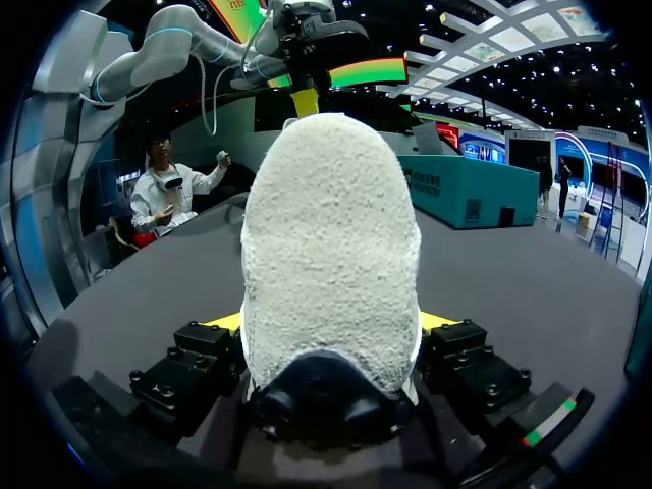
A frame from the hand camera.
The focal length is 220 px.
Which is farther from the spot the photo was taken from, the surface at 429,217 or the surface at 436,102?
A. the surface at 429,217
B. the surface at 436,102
B
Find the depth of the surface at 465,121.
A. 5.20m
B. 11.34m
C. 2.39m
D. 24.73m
A
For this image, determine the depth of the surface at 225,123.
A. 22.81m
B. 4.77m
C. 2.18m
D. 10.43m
C
